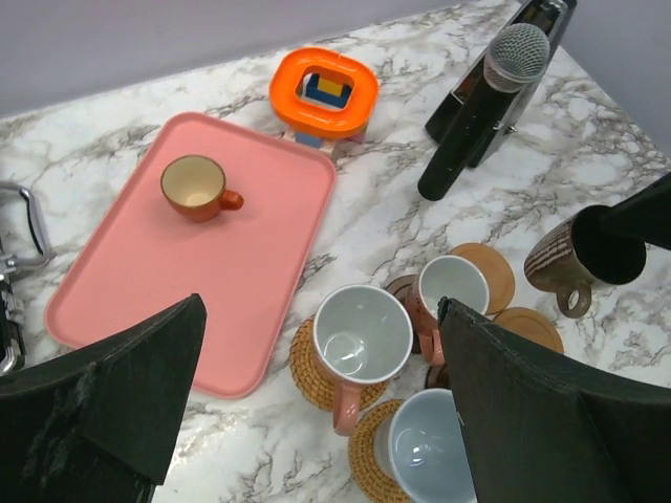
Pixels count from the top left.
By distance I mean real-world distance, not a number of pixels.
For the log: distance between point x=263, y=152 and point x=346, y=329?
0.249 m
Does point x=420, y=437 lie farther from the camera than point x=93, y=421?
yes
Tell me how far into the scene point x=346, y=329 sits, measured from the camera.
0.415 m
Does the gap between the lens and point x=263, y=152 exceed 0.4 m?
yes
